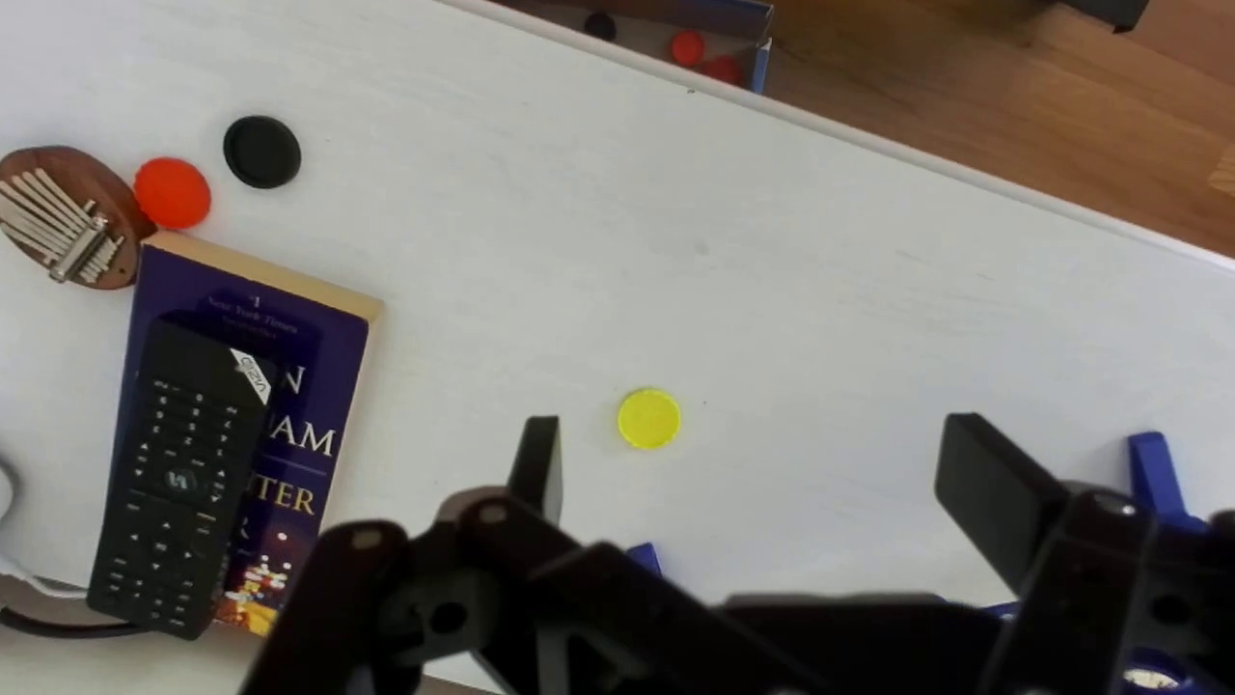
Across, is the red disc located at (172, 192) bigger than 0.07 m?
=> no
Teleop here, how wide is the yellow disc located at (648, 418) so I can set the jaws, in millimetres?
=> roughly 33 mm
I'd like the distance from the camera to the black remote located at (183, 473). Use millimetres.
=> roughly 313 mm
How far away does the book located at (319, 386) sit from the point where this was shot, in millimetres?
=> roughly 327 mm
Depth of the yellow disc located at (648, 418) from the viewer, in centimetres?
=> roughly 35.7 cm
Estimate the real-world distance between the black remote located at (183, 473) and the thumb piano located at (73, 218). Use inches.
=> roughly 4.8 in
